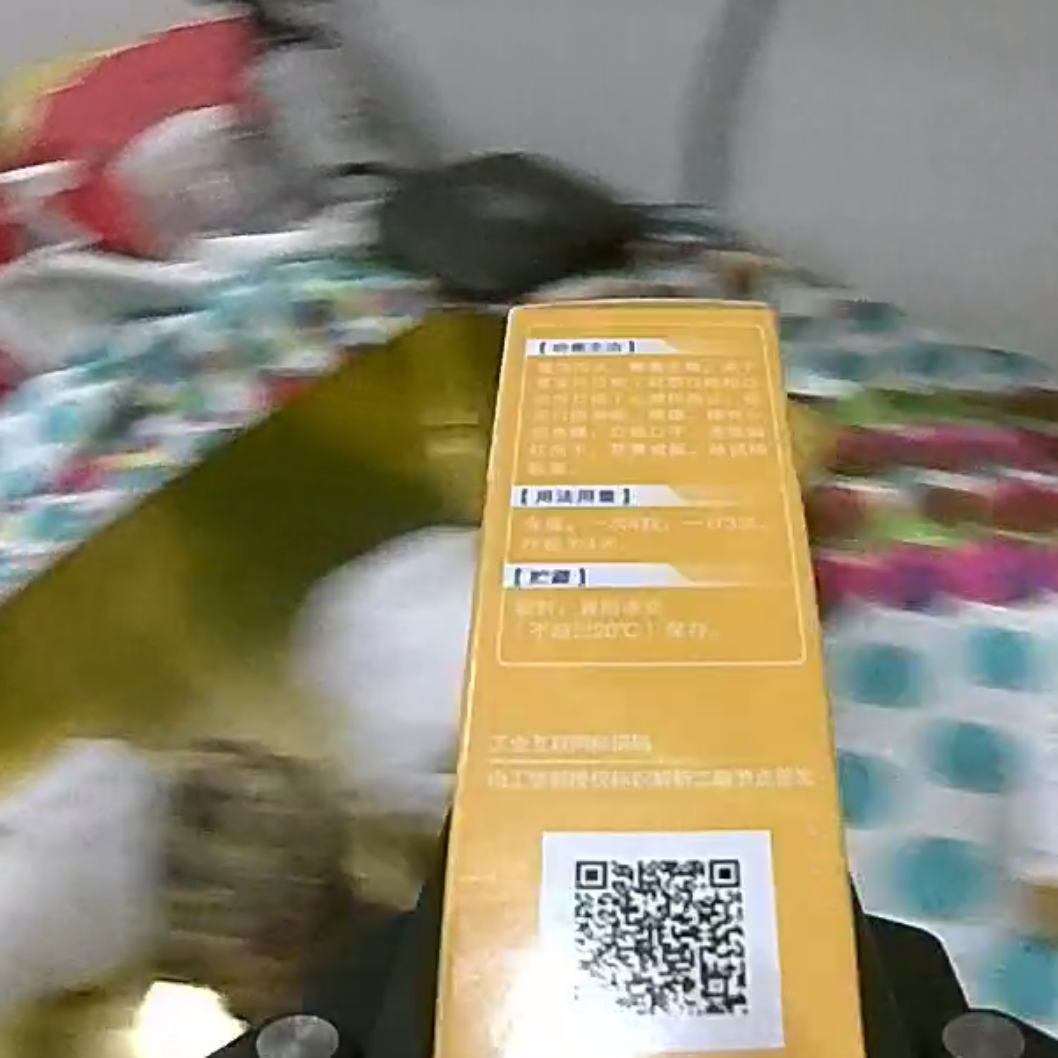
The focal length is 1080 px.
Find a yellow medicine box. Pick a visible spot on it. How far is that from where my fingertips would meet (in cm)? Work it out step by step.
Where the fingertips would meet: at (648, 860), depth ≈ 12.9 cm
Yellow medicine box: at (644, 997), depth ≈ 7.3 cm
Ahead = object depth - fingertip depth = 7.3 - 12.9 = -5.6 cm
Right of the fingertips ≈ -0.1 cm
Down from the fingertips ≈ -0.5 cm
Distance = √(ahead² + right² + down²) = √((-5.6)² + (-0.1)² + (-0.5)²) = 5.6 cm
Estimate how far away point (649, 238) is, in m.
0.502
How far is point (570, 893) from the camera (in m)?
0.078
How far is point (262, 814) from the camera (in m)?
0.196
